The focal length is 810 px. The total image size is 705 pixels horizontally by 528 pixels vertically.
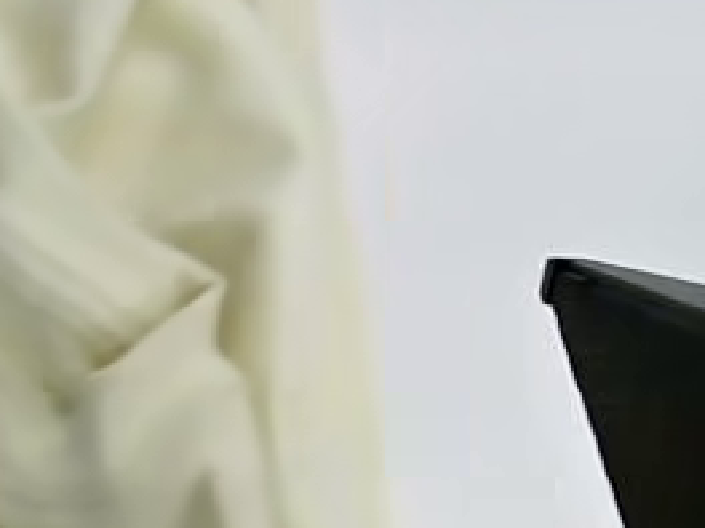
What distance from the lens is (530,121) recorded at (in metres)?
0.234

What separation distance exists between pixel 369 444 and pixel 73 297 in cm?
7.0

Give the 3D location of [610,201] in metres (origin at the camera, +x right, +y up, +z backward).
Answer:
(0.067, 0.017, -0.230)

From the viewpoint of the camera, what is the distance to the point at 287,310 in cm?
17.4

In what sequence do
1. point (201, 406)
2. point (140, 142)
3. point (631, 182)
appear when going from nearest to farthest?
1. point (201, 406)
2. point (140, 142)
3. point (631, 182)

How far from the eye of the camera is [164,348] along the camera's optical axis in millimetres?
151

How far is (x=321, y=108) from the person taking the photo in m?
0.210

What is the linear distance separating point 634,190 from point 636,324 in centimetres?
15.4

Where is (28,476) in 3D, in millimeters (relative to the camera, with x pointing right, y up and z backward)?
(-59, -39, -143)

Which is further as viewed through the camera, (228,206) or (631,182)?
(631,182)

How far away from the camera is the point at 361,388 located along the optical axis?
0.182 m

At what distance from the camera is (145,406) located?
14.7 cm

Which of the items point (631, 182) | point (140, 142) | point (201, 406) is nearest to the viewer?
point (201, 406)

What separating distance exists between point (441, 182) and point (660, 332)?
13.6 centimetres

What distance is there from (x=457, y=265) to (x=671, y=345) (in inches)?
4.94

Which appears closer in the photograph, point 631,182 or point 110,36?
point 110,36

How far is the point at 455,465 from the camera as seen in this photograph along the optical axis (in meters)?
0.181

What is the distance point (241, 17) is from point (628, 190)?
11.3 centimetres

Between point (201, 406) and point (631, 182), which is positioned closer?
point (201, 406)

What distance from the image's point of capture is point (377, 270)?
19.8 cm

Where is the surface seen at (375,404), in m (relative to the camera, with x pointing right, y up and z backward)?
(0.004, -0.030, -0.181)

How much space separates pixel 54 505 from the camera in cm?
14.2

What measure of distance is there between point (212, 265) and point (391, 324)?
0.147ft
